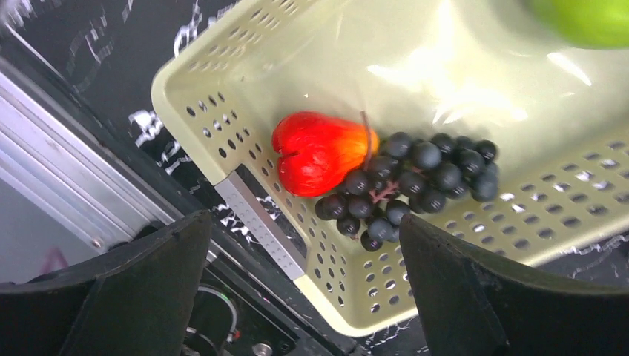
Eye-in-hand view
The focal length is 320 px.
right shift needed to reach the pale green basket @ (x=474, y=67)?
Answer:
yep
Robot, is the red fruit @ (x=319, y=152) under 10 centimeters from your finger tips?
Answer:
yep
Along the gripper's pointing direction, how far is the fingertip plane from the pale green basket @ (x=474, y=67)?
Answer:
about 0.122 meters
